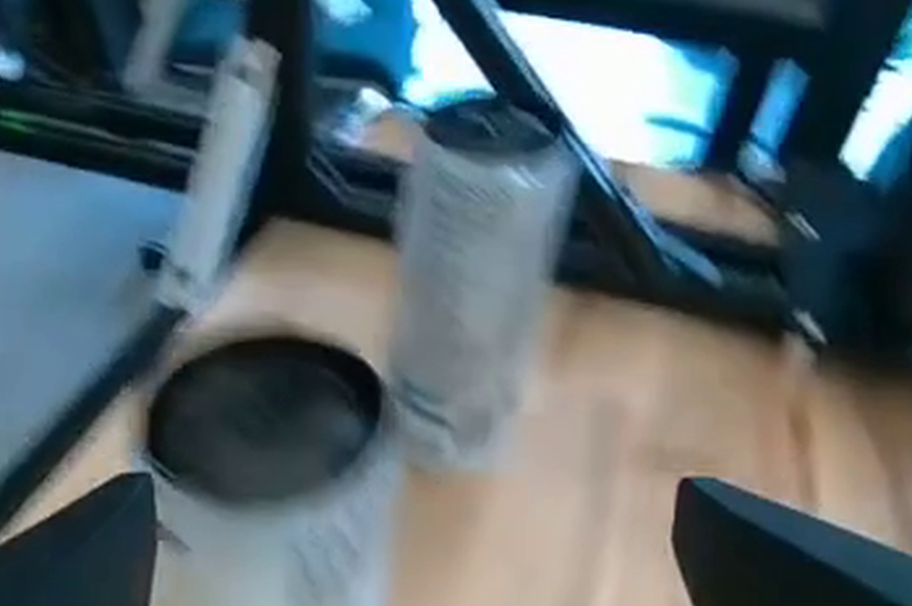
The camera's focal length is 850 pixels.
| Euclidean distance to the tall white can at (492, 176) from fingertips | 19.0 cm. |
